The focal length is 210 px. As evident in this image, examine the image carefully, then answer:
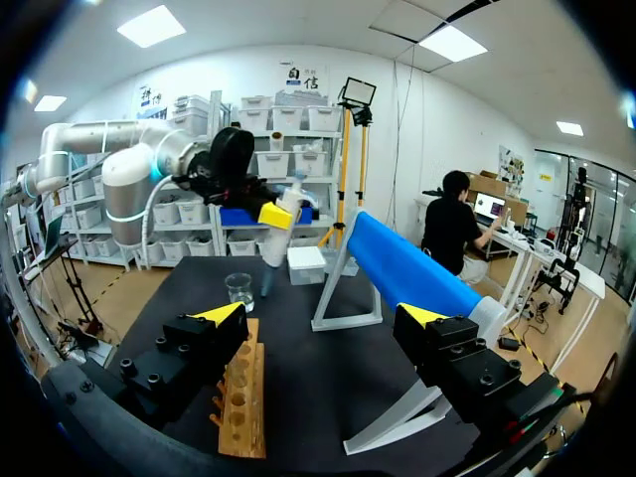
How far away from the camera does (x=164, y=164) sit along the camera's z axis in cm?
26.3

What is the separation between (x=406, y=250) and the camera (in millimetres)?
209

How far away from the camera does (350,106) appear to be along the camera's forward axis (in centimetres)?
153.1

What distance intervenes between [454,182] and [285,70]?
6.954 feet

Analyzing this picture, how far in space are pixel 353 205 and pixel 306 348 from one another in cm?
221.6

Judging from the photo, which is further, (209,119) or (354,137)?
(354,137)

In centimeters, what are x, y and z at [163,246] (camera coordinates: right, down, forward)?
(-169.6, 15.8, 177.1)

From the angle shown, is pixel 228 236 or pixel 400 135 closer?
pixel 228 236

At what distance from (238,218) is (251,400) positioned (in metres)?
1.757

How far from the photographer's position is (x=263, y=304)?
0.508 metres

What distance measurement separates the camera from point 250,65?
1.755 m

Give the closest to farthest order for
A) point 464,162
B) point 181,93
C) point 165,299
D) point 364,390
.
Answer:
point 364,390 < point 165,299 < point 181,93 < point 464,162

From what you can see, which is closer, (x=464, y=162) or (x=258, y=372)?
(x=258, y=372)

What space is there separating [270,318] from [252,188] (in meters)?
0.314

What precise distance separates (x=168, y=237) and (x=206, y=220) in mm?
724

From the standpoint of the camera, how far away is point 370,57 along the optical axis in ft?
6.306

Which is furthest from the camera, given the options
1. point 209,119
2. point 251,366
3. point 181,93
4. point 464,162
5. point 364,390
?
point 464,162

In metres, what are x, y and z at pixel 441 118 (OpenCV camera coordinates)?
(1.719, -1.632, 2.337)

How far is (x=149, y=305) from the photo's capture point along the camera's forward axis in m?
0.414

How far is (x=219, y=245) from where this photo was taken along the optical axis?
1.865 metres

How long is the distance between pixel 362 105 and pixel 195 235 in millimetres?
2177

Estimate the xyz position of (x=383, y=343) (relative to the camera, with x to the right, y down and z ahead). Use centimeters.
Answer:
(13.0, 23.7, 38.9)

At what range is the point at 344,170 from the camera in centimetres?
173.5
